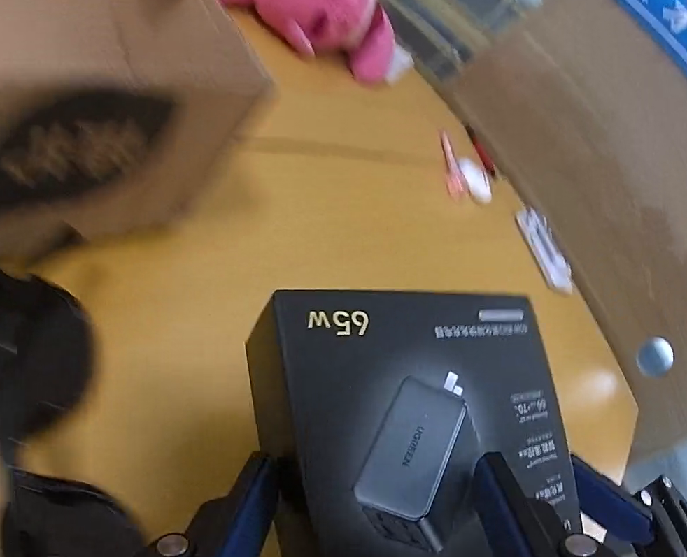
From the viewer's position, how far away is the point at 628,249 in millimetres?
509

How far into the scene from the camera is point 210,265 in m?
0.198

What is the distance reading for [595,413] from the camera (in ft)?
1.254

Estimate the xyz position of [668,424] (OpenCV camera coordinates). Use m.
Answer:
(0.490, 0.201, 0.484)

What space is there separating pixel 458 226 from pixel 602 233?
0.294 meters

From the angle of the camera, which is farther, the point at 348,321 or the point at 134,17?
the point at 134,17

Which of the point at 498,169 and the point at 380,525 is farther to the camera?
the point at 498,169

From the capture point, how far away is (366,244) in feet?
0.929

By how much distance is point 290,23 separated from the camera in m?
0.376

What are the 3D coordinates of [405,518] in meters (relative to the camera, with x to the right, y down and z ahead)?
(0.015, 0.061, 0.096)

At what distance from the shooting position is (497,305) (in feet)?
0.488

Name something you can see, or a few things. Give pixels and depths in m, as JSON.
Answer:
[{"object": "black charger box", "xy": [408, 459], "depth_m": 0.106}, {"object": "yellow table", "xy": [343, 228], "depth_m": 0.277}]

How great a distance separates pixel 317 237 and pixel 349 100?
0.217 metres

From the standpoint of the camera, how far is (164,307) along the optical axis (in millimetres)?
171

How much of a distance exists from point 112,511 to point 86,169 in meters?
0.113

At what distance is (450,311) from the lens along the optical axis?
0.457 ft

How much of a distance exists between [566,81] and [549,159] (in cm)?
12.8

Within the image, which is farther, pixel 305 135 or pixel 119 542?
pixel 305 135
